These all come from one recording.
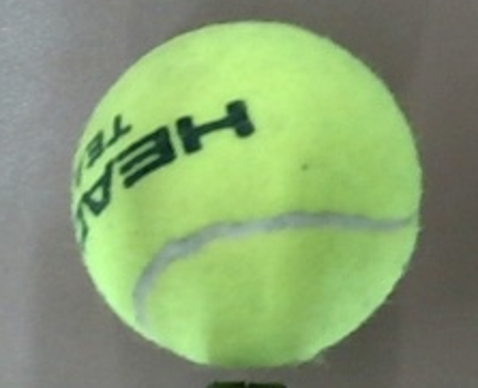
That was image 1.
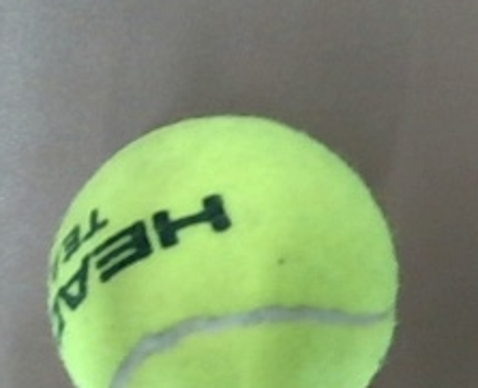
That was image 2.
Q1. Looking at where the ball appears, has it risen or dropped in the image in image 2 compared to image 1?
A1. Dropped.

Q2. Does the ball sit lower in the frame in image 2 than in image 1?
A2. Yes.

